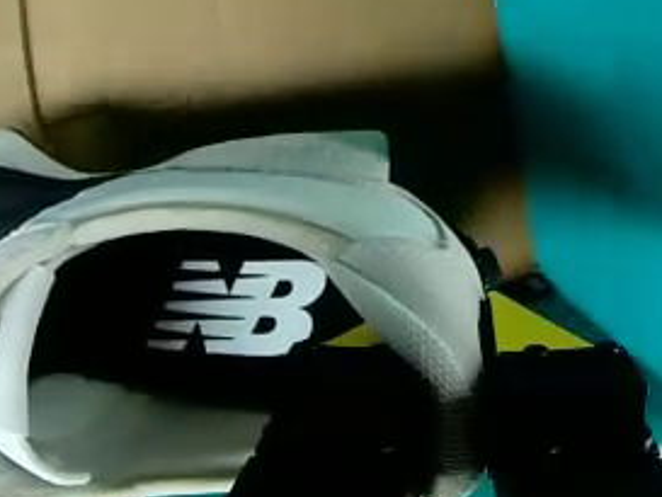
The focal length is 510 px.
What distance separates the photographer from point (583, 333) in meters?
0.217

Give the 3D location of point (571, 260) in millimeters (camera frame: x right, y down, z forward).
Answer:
(113, 9, 228)

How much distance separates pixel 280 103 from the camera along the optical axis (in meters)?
0.244

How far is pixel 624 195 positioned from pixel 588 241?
0.145 feet

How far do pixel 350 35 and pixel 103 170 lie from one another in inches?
5.82

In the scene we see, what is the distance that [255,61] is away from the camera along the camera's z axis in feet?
0.778

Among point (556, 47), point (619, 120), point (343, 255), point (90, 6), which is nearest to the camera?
point (343, 255)

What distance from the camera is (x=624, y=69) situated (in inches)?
5.49

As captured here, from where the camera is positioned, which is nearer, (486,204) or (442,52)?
(442,52)

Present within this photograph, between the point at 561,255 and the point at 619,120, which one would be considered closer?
the point at 619,120

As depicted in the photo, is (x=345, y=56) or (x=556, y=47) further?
(x=345, y=56)

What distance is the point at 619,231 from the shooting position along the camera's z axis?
17.4 cm

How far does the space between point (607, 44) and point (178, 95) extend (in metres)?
0.197

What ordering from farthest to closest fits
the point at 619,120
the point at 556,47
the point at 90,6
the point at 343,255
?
the point at 90,6 > the point at 556,47 > the point at 619,120 > the point at 343,255

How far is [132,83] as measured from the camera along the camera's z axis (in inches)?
9.39

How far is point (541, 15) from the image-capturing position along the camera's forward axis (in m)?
0.184

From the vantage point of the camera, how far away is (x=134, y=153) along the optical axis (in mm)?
250

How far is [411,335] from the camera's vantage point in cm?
9.3

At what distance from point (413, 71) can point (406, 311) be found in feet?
0.588

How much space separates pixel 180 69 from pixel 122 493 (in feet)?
0.631

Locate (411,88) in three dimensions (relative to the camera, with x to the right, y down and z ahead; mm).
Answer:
(39, -79, 242)

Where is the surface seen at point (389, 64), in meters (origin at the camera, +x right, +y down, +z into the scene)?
(0.027, -0.090, 0.239)

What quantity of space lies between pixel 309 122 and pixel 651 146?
0.160m
